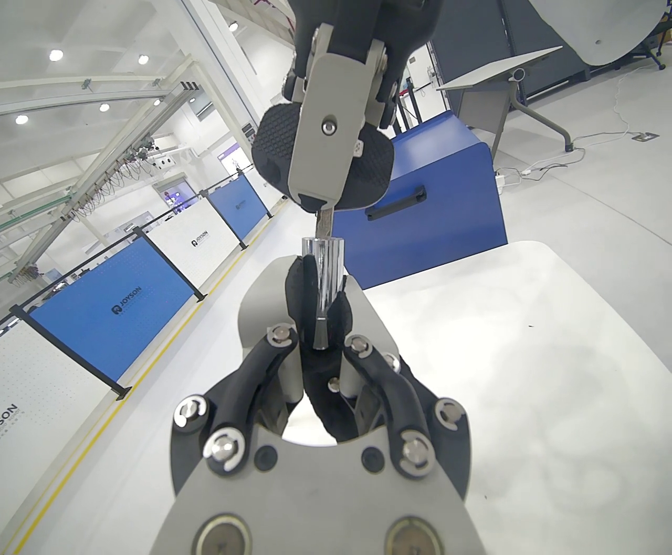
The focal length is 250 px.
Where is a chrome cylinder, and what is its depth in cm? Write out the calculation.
Position in the image: (327, 251)
Edges: (323, 237), (323, 349)
Apparent size = 349 − 237 = 112 px
True size ≈ 5.0 cm
Distance from the camera = focal length × true size ÷ apparent size = 250 × 5.0 ÷ 112 = 11.2 cm
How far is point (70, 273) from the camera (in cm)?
252.7
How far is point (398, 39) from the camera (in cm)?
7.4
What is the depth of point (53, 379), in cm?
225.7
